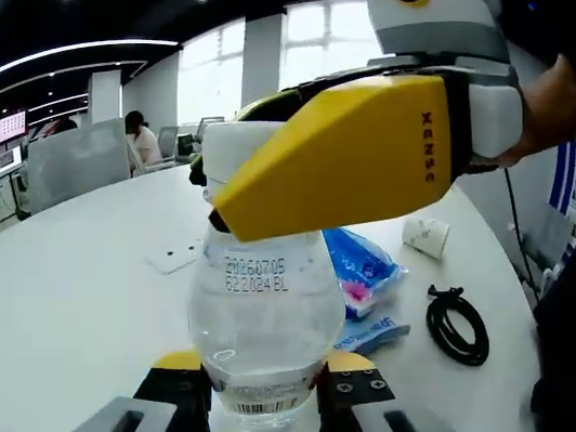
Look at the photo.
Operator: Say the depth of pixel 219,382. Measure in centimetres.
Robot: 6.9 cm.
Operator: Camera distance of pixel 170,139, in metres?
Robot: 2.095 m.
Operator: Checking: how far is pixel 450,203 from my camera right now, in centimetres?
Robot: 63.0 cm.
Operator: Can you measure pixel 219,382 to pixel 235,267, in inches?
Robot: 1.9 in.
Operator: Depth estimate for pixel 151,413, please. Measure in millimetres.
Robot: 40 mm.
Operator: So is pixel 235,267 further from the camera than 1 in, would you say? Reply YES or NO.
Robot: YES.
